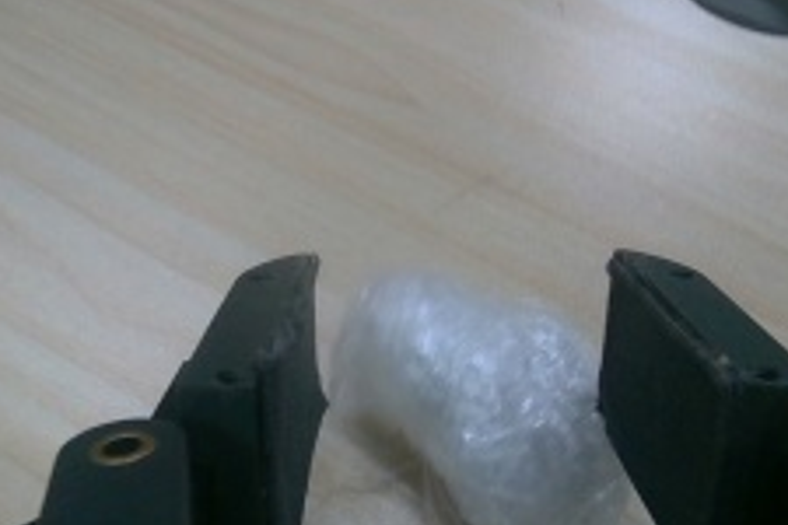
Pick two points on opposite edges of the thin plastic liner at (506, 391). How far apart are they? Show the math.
True size ≈ 3.0 cm
Edge pixels: (427, 462), (576, 330)
Size in pixels = √((576 − 427)² + (462 − 330)²) = 199 px
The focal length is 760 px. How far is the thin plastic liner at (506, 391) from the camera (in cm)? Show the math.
Depth = focal length × true size / size in pixels = 760 × 3.0 / 199 = 11.5 cm
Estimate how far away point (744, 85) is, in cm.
17.4
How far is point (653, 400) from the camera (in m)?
0.081
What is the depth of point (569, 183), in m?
0.157
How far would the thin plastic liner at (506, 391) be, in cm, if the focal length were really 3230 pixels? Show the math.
Depth = focal length × true size / size in pixels = 3230 × 3.0 / 199 = 48.7 cm
